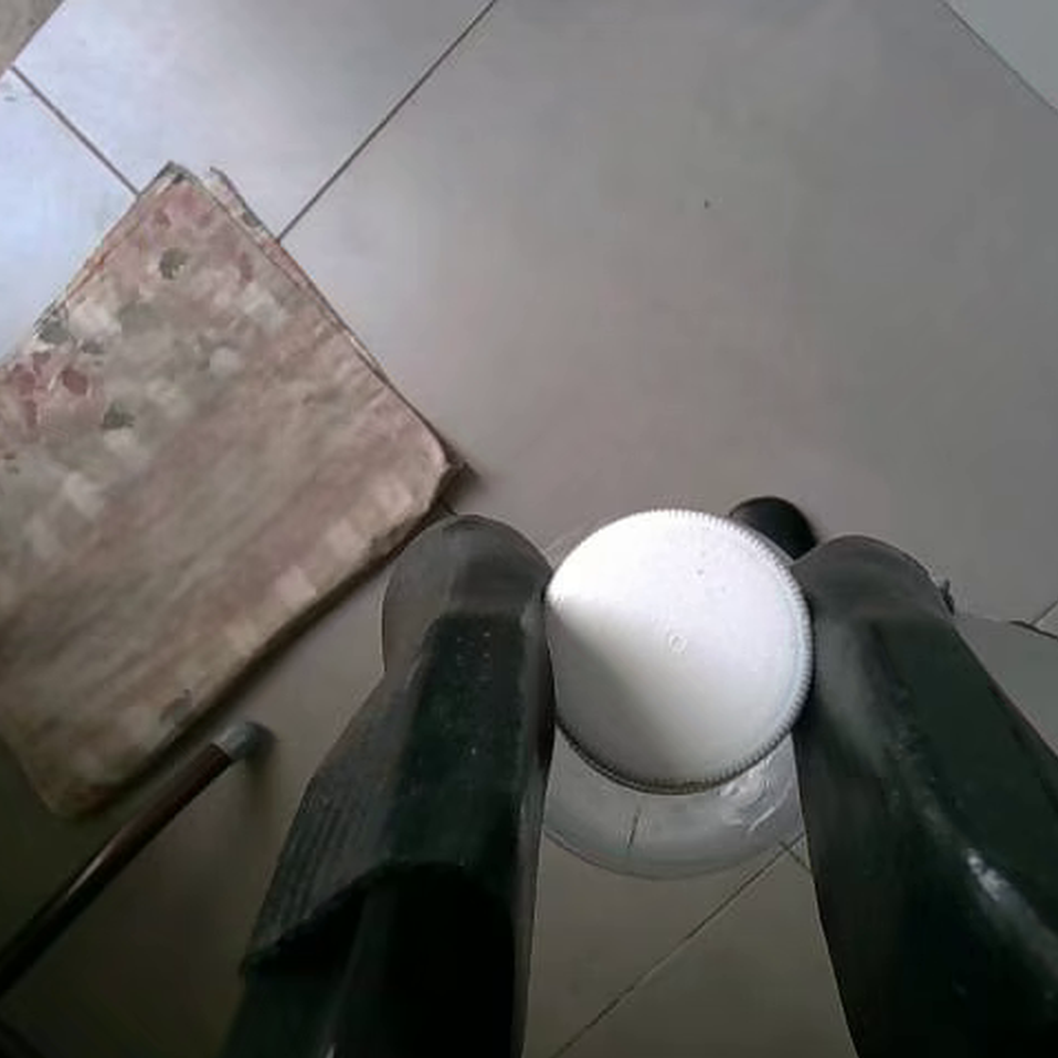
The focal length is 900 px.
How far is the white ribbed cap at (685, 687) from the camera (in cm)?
8.4
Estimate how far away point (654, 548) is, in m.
0.088
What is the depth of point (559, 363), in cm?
65.4
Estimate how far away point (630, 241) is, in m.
0.642
